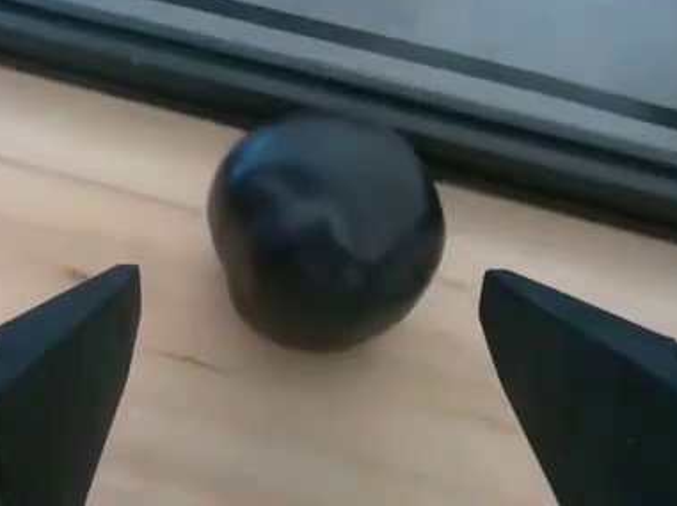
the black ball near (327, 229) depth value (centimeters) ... 12
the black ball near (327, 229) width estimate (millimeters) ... 53
